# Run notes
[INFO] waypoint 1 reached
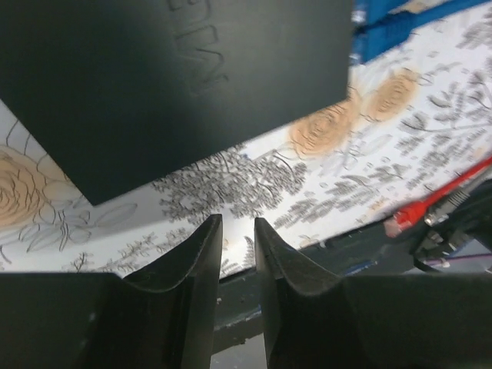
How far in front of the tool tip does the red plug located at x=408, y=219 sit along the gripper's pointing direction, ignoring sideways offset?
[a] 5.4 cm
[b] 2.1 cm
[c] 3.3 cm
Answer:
a
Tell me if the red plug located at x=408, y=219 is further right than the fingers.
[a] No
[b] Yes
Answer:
b
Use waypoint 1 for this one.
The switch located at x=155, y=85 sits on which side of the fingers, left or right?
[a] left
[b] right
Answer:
a
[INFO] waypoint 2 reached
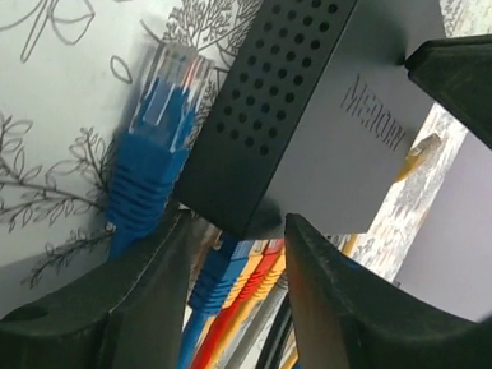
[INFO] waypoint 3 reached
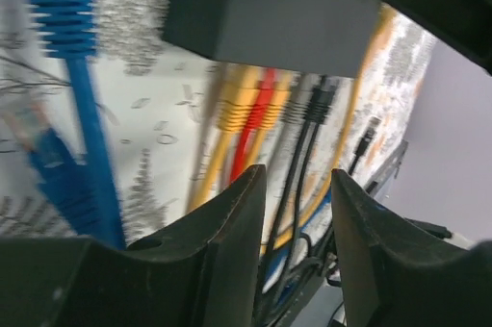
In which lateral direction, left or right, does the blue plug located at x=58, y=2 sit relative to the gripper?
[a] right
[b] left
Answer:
b
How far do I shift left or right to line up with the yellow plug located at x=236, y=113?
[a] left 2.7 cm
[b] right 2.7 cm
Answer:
a
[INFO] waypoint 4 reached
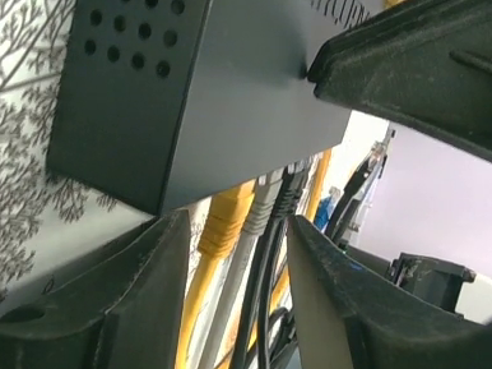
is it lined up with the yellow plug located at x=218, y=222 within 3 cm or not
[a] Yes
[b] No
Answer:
a
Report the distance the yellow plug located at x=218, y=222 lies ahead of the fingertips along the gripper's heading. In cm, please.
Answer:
1.0 cm
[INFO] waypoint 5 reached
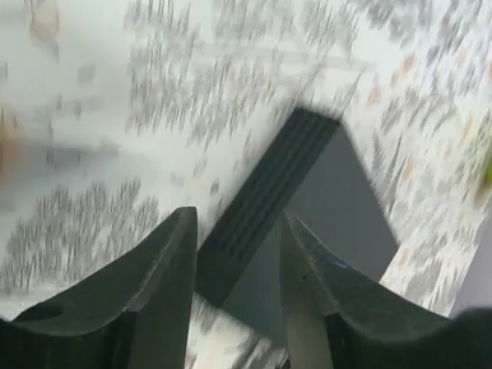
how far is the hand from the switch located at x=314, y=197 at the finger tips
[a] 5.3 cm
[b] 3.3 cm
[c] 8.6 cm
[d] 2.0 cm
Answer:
c
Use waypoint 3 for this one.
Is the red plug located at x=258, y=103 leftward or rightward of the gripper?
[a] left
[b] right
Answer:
a
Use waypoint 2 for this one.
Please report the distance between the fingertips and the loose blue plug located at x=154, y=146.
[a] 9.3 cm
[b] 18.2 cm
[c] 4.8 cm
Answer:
c
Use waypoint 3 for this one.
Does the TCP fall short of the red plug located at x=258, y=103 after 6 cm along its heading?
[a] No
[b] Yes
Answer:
a
